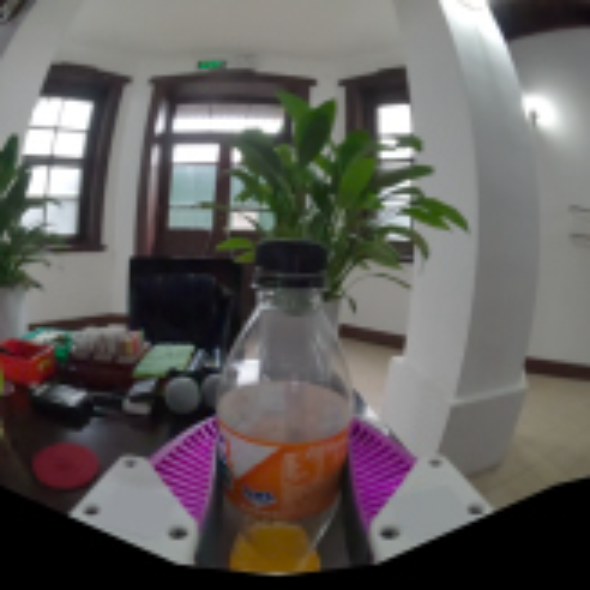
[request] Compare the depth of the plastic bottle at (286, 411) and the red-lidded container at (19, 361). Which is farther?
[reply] The red-lidded container.
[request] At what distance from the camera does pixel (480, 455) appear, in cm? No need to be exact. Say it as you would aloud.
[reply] One hundred six centimetres.
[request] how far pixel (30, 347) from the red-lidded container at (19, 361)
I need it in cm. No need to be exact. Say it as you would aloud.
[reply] Nine centimetres.
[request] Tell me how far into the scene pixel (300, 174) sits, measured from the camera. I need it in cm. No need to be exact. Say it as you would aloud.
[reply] Fifty-eight centimetres.
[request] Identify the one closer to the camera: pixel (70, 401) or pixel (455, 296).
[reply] Pixel (70, 401).
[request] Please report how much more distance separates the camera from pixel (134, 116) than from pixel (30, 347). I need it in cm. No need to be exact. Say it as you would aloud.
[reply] Two hundred forty-two centimetres.
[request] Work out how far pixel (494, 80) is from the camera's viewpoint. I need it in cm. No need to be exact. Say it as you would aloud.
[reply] Eighty-five centimetres.
